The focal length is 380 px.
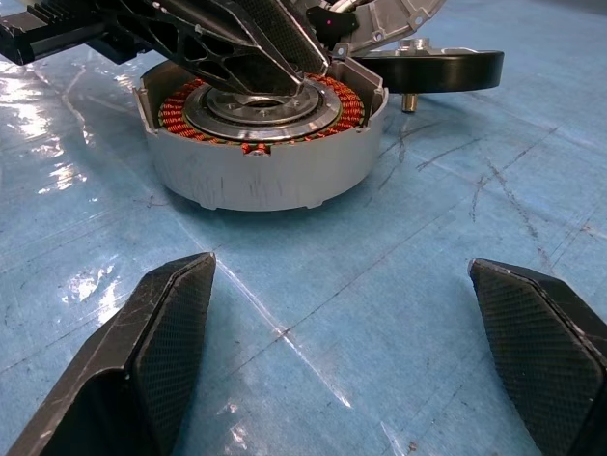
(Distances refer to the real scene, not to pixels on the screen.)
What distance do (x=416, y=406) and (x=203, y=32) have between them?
0.12 meters

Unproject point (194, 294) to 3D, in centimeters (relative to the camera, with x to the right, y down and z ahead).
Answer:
(-2.4, 1.4, 8.2)

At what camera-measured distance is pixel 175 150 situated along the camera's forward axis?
0.371 feet

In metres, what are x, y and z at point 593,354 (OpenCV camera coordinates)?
(0.046, 0.020, 0.062)

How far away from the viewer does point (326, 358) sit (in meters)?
0.10

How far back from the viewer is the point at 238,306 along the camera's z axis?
107 mm

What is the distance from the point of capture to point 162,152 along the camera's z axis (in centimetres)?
11.8

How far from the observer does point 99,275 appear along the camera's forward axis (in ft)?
0.37

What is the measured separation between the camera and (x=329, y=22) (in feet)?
0.54

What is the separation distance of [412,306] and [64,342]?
93 millimetres

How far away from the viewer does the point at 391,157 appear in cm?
16.5

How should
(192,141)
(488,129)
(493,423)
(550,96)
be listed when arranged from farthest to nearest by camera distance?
(550,96)
(488,129)
(192,141)
(493,423)

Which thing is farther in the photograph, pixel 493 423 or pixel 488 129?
pixel 488 129

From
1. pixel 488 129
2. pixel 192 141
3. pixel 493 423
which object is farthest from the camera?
pixel 488 129

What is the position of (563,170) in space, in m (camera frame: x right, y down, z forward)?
(0.108, -0.024, 0.160)

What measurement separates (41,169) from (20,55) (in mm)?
54

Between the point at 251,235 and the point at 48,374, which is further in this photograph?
the point at 251,235

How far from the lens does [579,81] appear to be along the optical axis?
22.9 cm

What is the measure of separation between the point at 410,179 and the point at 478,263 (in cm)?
6.4

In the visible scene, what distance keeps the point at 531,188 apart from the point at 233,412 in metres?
0.14

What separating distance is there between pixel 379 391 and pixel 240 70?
0.10m

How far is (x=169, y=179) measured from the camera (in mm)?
125
